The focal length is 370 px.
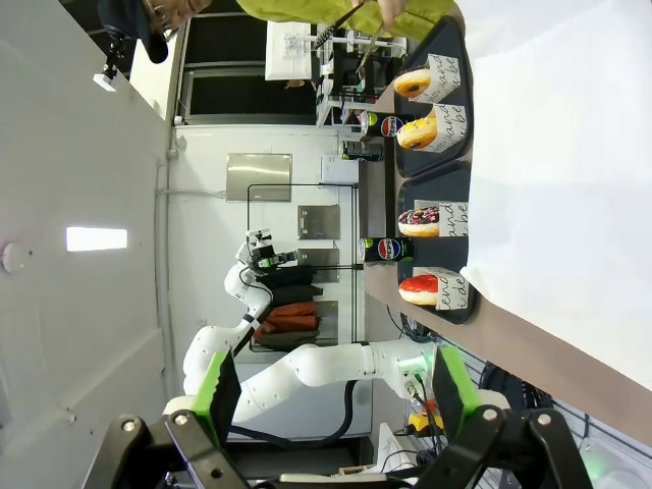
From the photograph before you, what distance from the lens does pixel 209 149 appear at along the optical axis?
293.2 cm

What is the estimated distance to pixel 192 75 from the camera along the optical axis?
131.22 inches

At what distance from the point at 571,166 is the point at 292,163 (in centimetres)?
278.5

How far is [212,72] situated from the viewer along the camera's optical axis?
334.7 cm

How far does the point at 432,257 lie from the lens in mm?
661

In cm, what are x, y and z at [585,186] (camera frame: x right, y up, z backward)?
(25.0, 6.5, -28.4)

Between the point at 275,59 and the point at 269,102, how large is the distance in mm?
1326

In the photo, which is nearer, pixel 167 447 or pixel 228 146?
pixel 167 447

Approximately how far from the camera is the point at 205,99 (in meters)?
3.402

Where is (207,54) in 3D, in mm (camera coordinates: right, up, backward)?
(-1163, 2071, -3317)

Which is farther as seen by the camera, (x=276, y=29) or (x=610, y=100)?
(x=276, y=29)

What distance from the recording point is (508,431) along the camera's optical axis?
9.2 centimetres

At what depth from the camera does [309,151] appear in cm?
295.5

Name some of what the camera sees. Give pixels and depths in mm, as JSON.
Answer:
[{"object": "donuts", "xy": [418, 218], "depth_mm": 569}]

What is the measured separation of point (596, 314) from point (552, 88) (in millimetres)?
231

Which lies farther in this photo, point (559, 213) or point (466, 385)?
point (559, 213)

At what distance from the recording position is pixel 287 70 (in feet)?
7.068

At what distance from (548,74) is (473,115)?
6.94 inches
